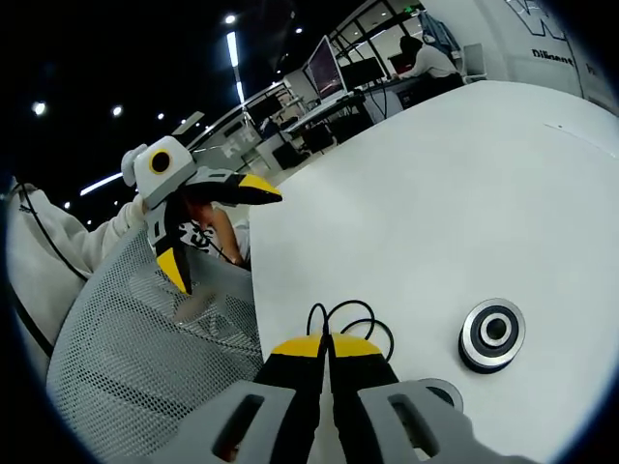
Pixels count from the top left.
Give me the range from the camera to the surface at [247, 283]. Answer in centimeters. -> 27.9 cm.
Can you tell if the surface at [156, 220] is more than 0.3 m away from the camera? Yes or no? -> No.
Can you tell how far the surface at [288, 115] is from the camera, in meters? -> 3.653 m.
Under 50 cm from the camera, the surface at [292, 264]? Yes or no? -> Yes.
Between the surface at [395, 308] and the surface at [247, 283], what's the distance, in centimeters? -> 21.3 cm.
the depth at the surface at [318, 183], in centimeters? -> 39.3 cm.
